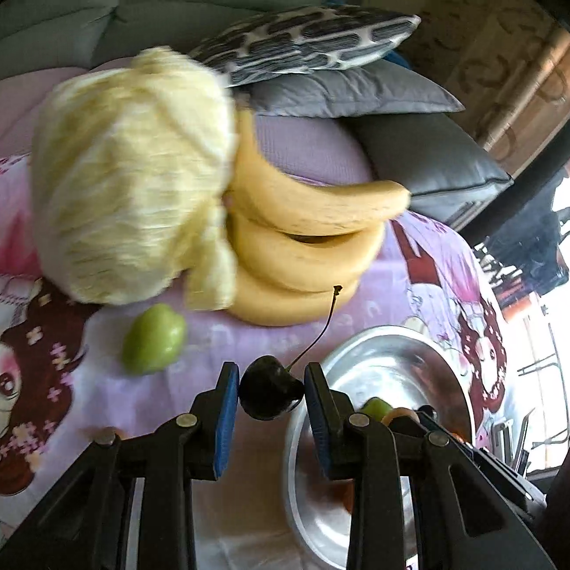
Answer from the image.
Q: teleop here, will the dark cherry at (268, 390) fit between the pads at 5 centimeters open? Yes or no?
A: Yes.
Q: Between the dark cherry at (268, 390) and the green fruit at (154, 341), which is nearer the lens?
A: It looks like the dark cherry is nearer.
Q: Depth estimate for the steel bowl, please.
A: 24.4 centimeters.
